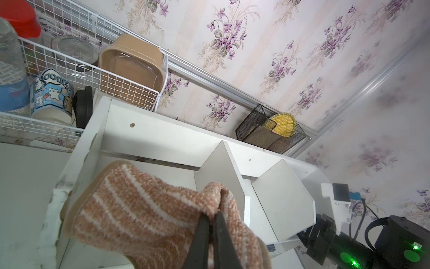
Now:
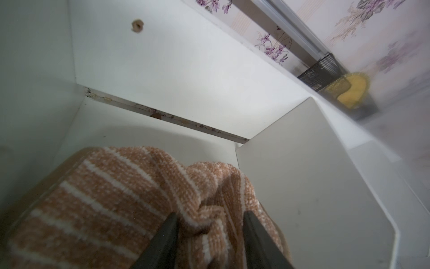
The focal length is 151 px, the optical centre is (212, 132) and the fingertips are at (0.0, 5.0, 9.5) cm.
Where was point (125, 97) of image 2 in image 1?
[123, 152]
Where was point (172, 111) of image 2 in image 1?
[152, 157]
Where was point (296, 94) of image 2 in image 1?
[214, 140]
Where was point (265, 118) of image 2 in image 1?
[203, 154]
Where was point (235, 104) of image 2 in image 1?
[184, 148]
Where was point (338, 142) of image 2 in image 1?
[235, 162]
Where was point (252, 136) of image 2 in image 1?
[201, 165]
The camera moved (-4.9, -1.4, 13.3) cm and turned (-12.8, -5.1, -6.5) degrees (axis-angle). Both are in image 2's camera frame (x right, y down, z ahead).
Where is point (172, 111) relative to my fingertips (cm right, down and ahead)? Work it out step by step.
Match in image 1: (152, 157)
Lens distortion: small
With the camera's turn undone = (152, 157) rotated by (12.8, 5.1, 6.5) degrees = (167, 117)
Parallax in y = 117 − 111 = 6 px, too small to triangulate
Depth by eye ≈ 15.2 cm
Right of the camera = (x − centre x) × depth / focal length = (172 − 212) × 15.2 / 151 = -4.0 cm
Down from the camera = (y − centre y) × depth / focal length = (111 − 132) × 15.2 / 151 = -2.1 cm
From the fingertips = (right, down, depth) − fingertips = (-4.0, -2.1, 15.2) − (0.0, 5.0, 9.5) = (-4.0, -7.1, 5.7) cm
Between the fingers? no
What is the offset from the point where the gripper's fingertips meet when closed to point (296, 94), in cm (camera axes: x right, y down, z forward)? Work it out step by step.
Match in image 1: (214, 140)
Lens distortion: small
With the camera's turn undone = (214, 140) rotated by (12.8, 5.1, 6.5) degrees = (229, 107)
Parallax in x = 229 − 296 = -67 px
Pixels from centre = 229 − 212 = 17 px
Depth = (focal length × move right − pixels from centre × move ahead) / parallax = (151 × (-4.9) − 17 × 13.3) / (-67) = (-739.9 − 226.1) / (-67) = -966 / (-67) = 14.4 cm
Right of the camera ≈ 8.0 cm
Down from the camera ≈ -3.4 cm
From the fingertips = (right, down, depth) − fingertips = (8.0, -3.4, 14.4) − (0.0, 5.0, 9.5) = (8.0, -8.4, 4.9) cm
Between the fingers? no
